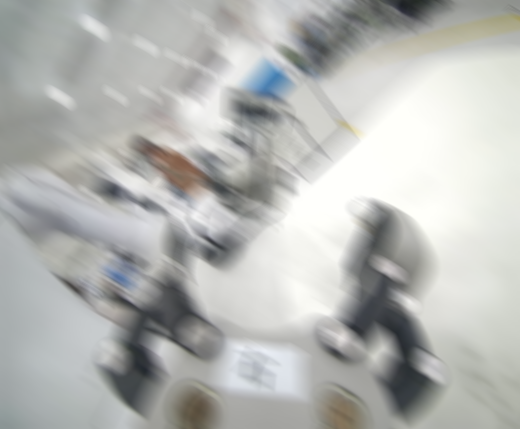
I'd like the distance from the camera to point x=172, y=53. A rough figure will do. about 5.1m
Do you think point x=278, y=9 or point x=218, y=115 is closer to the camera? point x=278, y=9
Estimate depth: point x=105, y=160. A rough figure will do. about 5.1m
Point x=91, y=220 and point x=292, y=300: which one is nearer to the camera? point x=292, y=300
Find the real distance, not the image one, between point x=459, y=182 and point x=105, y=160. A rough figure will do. about 6.8m
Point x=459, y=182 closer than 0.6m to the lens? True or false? true
